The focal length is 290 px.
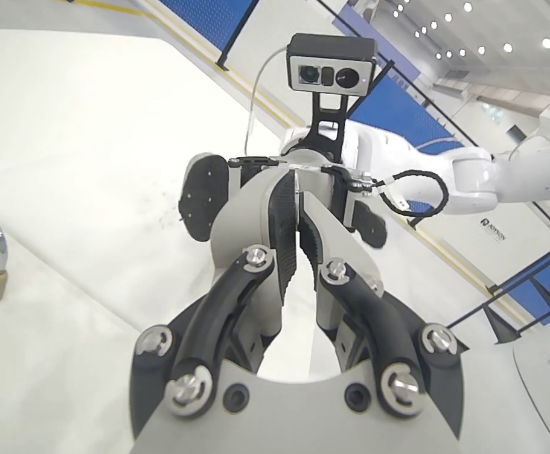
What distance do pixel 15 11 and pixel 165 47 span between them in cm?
168.0

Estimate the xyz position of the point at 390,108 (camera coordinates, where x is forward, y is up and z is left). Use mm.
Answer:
(2987, 1308, -1278)

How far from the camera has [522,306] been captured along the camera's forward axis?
3853mm

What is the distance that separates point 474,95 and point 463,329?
5273 millimetres

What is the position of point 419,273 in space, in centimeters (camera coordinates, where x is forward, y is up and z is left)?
(286.3, -48.1, -148.2)

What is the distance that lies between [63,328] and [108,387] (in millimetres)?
58

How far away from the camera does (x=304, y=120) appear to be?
3.349 metres

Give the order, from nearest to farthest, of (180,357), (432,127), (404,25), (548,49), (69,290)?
(180,357) < (69,290) < (432,127) < (548,49) < (404,25)

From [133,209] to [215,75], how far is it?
3038 mm

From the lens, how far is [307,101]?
10.544ft

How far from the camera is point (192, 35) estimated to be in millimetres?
3094

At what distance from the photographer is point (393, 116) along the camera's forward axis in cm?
301.8

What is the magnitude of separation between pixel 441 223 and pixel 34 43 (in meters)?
4.083

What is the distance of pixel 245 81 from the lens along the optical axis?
10.651 feet

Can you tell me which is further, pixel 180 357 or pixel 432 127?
pixel 432 127

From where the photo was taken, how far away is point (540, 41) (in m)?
3.967

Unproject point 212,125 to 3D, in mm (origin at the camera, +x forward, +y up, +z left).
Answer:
(601, 213, 131)

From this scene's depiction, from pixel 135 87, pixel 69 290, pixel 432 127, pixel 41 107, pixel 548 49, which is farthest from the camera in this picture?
pixel 548 49

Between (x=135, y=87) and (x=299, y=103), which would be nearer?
(x=135, y=87)

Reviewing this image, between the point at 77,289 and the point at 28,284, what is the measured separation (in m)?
0.034

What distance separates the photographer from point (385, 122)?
307.8 cm

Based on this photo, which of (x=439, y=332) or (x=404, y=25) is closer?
(x=439, y=332)

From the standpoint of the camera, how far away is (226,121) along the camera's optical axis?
2.151 ft
